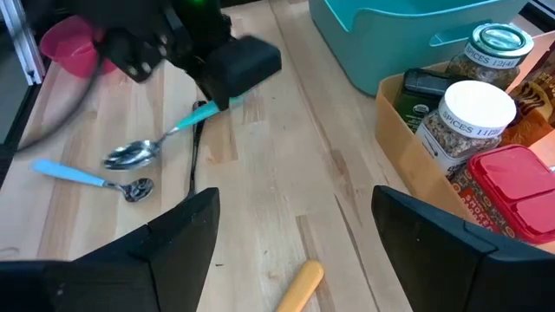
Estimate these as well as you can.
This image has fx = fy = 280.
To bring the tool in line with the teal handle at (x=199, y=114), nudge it left.
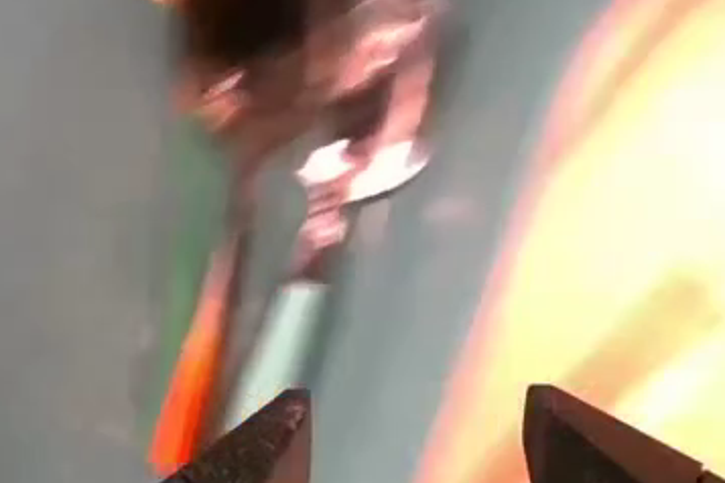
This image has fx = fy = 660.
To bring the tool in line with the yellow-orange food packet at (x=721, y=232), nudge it right.
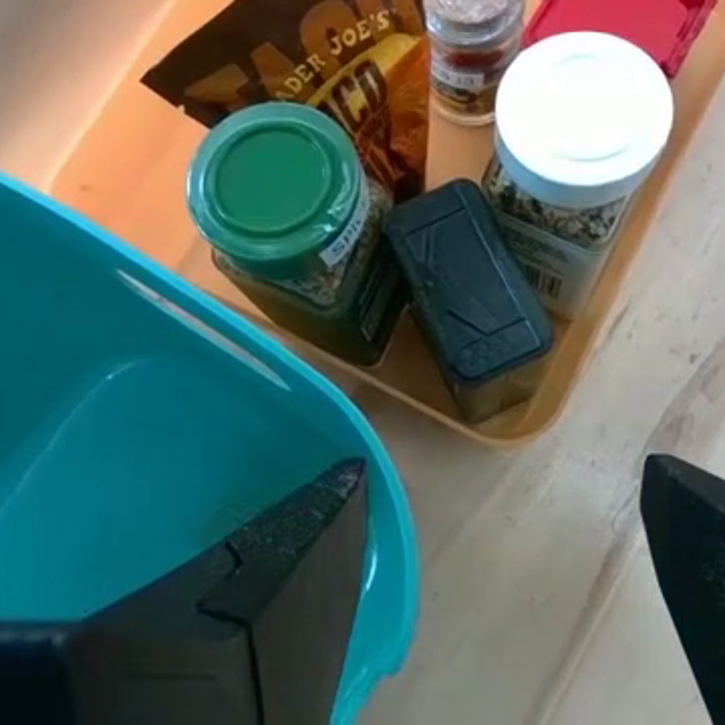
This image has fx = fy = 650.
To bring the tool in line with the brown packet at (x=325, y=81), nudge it left.
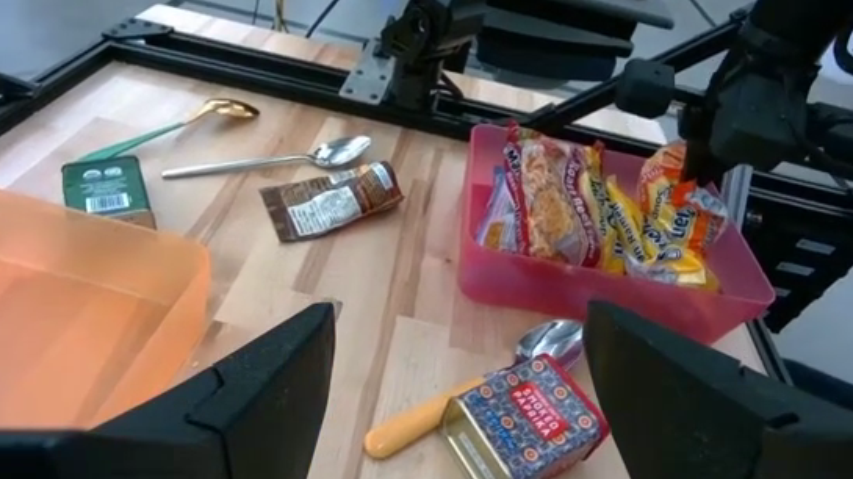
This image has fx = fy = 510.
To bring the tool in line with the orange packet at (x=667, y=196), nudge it right.
